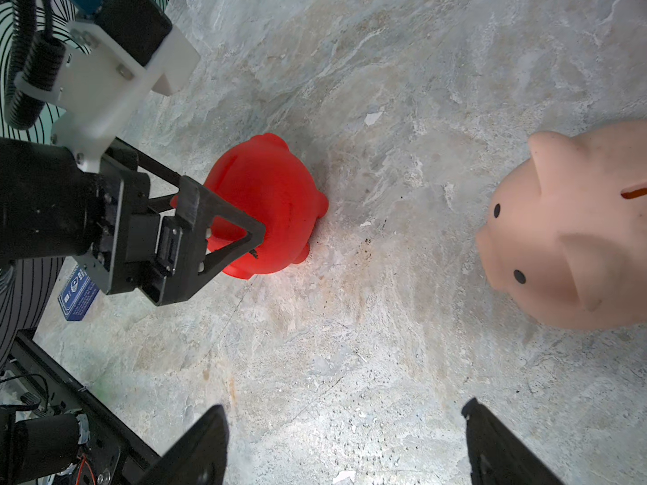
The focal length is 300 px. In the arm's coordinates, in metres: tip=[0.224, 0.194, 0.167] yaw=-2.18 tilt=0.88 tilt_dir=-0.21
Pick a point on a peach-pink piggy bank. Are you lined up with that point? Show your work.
Peach-pink piggy bank: at (623, 245)
Going straight down, the gripper lands at: (430, 386)
Offset right in the image ≈ 0.103 m
Offset up in the image ≈ 0.062 m
Image right, in the arm's axes = (cos(yaw), sin(yaw)) = (cos(-2.18), sin(-2.18)) = (-0.572, -0.820)
Image up, in the arm's axes = (-sin(yaw), cos(yaw)) = (0.820, -0.572)
Move = offset right × image right + offset up × image up = 0.103 × (-0.572, -0.820) + 0.062 × (0.820, -0.572) = (-0.008, -0.120) m
Goal = tip + move = (0.224, 0.194) + (-0.008, -0.120) = (0.216, 0.074) m
Length of the move = √((-0.008)² + (-0.120)²) = 0.120 m
Lined up (within 0.02 m)? 0.120 ≥ 0.02, so no
